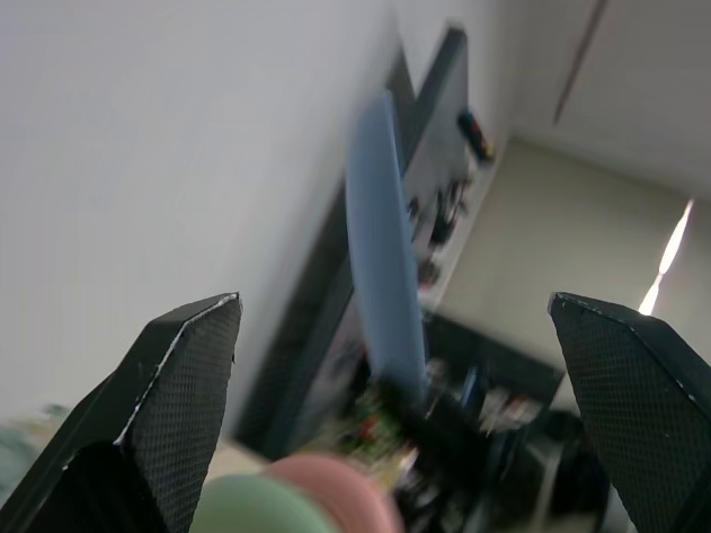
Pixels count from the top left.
Operator: Can you estimate how far the spot at pixel (238, 327) is from the spot at pixel (670, 347)?
A) 3.3 inches
B) 1.8 inches
Robot: A) 3.3 inches
Operator: Order the spot at pixel (694, 467) and the spot at pixel (237, 317) by distance to the camera: which is closest?
A) the spot at pixel (694, 467)
B) the spot at pixel (237, 317)
Robot: A) the spot at pixel (694, 467)
Operator: What's the distance from my viewpoint to the spot at pixel (681, 518)?
A) 2.6 inches
B) 4.5 inches
C) 1.5 inches
Robot: A) 2.6 inches
Operator: Checking: how far is the spot at pixel (670, 347) from my camera right now?
A) 5.6 inches
B) 2.8 inches
Robot: B) 2.8 inches
Operator: Please identify which of the spot at pixel (156, 372) and the spot at pixel (238, 327) is nearest the camera.
A) the spot at pixel (238, 327)
B) the spot at pixel (156, 372)
Robot: B) the spot at pixel (156, 372)
Operator: How far does the camera sit from the spot at pixel (645, 471)?
A) 2.8 inches
B) 26.9 inches
C) 12.7 inches
D) 6.0 inches
Robot: A) 2.8 inches
Operator: What's the distance between the spot at pixel (681, 518) and the spot at pixel (645, 471)? (Unit: inches)
Robot: 0.3 inches
